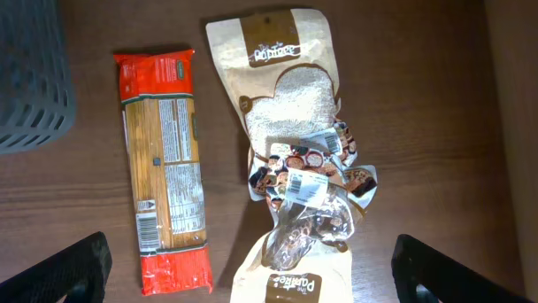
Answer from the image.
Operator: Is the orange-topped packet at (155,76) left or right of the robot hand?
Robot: Hmm, left.
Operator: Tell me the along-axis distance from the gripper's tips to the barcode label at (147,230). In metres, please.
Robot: Around 0.185 m forward.
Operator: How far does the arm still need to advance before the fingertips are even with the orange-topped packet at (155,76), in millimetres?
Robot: Looks like 269 mm.
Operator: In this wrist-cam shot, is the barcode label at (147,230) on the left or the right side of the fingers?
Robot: Confirmed: left.
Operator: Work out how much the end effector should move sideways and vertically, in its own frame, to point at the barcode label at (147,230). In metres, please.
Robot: It's 0.122 m left and 0.158 m down in the gripper's frame.
